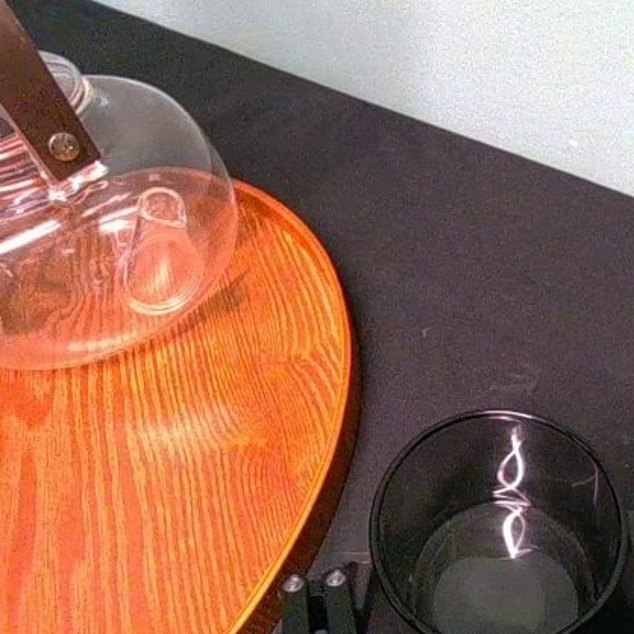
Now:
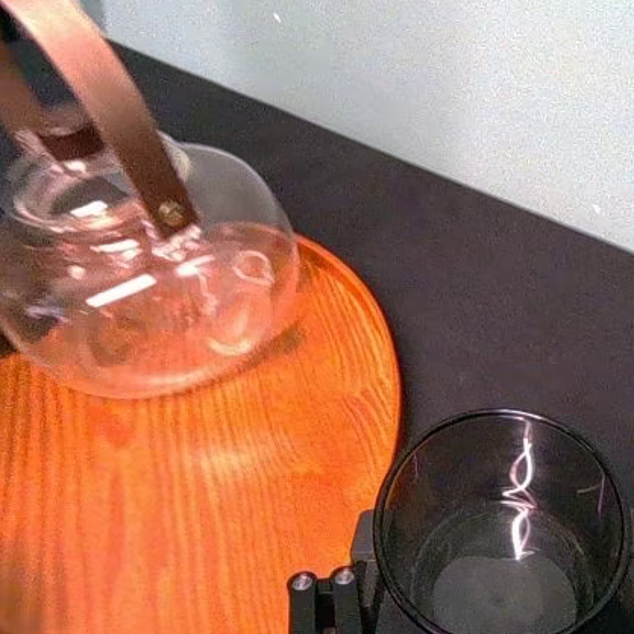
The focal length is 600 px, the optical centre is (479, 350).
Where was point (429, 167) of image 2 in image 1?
[389, 106]
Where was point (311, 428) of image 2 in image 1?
[253, 395]
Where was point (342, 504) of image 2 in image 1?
[287, 480]
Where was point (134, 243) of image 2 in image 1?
[28, 185]
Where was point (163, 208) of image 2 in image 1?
[53, 141]
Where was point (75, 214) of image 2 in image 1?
out of view
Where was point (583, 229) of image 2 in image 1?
[558, 168]
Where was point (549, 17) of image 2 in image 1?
out of view
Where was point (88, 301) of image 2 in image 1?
out of view
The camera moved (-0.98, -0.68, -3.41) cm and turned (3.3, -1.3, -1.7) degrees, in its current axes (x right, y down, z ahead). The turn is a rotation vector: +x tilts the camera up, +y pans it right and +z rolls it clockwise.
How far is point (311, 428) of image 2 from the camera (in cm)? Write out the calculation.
In image 1: (253, 395)
Lens distortion: small
Corrected for the turn = (253, 395) rotated by (-3.3, 1.3, 1.7) degrees = (265, 423)
Shift in x = 265 - 311 = -46 px
Pixels from centre = 265 - 479 = -214 px
Depth = (focal length * move right - pixels from centre * move ahead) / shift = (600 * (-0.98) - (-214) * (-3.41)) / (-46) = (-588 - 729.74) / (-46) = -1317.74 / (-46) = 28.6 cm
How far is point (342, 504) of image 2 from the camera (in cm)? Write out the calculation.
In image 1: (287, 480)
Lens distortion: small
Corrected for the turn = (287, 480) rotated by (-3.3, 1.3, 1.7) degrees = (295, 510)
Shift in x = 295 - 342 = -47 px
Pixels from centre = 295 - 479 = -184 px
Depth = (focal length * move right - pixels from centre * move ahead) / shift = (600 * (-0.98) - (-184) * (-3.41)) / (-47) = (-588 - 627.44) / (-47) = -1215.44 / (-47) = 25.9 cm
